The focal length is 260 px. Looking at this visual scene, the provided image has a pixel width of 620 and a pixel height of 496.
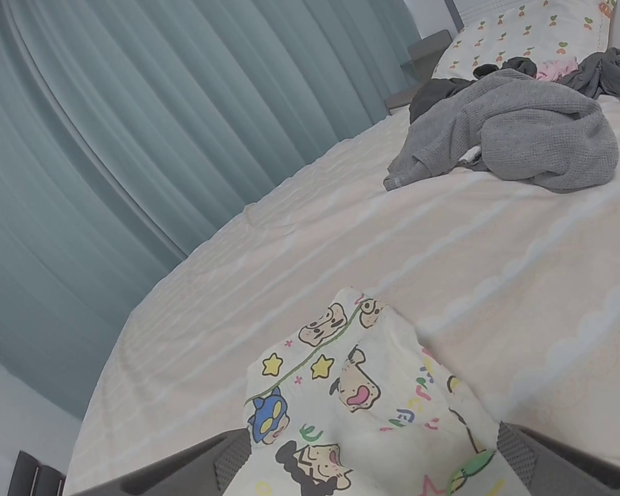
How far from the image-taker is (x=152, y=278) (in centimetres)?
133.7

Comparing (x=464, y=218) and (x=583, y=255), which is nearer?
(x=583, y=255)

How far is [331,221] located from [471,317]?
295 millimetres

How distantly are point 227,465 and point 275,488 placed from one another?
0.349 ft

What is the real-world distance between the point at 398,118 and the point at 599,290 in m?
0.931

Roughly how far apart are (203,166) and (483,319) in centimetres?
132.6

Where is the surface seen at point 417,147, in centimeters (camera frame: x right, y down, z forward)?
(15.9, -16.1, 38.1)

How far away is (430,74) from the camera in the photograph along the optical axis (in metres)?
1.200

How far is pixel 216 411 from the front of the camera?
247 millimetres

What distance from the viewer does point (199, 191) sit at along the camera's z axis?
4.157 feet

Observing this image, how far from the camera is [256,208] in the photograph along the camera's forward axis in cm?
97.5

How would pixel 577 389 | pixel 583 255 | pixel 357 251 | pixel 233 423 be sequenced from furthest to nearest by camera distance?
pixel 357 251 > pixel 233 423 > pixel 583 255 > pixel 577 389

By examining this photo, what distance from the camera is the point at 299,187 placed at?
80.8 centimetres

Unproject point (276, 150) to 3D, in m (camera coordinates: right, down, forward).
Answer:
(-0.167, -0.473, 1.286)

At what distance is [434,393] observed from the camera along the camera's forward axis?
11.5cm

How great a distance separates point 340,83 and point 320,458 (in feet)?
4.869

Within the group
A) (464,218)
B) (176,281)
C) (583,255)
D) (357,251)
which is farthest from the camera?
(176,281)

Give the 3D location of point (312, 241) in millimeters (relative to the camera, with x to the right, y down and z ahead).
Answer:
(4, -10, 417)

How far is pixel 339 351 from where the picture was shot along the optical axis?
0.193 metres

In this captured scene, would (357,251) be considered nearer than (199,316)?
Yes

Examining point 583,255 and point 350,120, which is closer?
point 583,255

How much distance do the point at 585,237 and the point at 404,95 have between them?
1394mm

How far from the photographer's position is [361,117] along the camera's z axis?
1.341m
